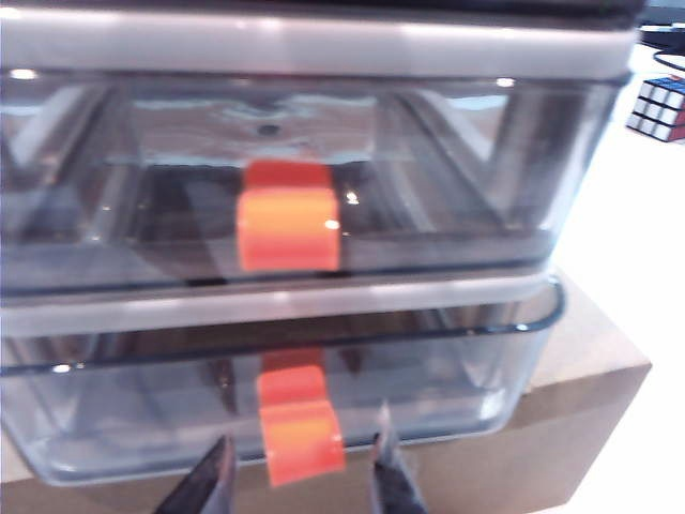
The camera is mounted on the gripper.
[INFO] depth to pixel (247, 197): 8.6 centimetres
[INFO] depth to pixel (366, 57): 7.9 centimetres
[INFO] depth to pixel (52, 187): 8.6 centimetres
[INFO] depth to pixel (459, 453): 16.7 centimetres
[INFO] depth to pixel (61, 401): 11.5 centimetres
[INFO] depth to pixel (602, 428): 18.1 centimetres
